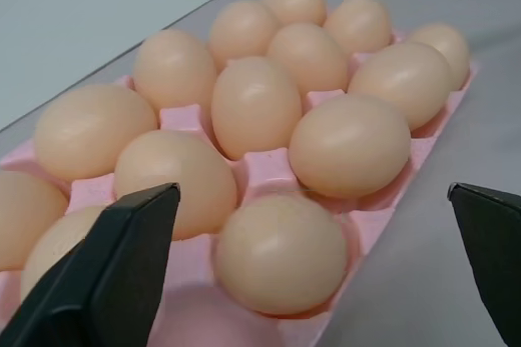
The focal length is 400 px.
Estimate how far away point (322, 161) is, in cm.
13.4
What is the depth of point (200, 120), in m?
0.162
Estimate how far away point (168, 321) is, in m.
0.115
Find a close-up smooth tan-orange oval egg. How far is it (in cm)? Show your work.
Position in the image: (84, 129)
Edges: (46, 170), (130, 90)
Apparent span = sqrt((130 - 46)^2 + (170 - 90)^2) = 116 px
Actual span ≈ 4.5 cm
Depth = focal length * actual span / apparent span = 400 * 4.5 / 116 = 15.5 cm
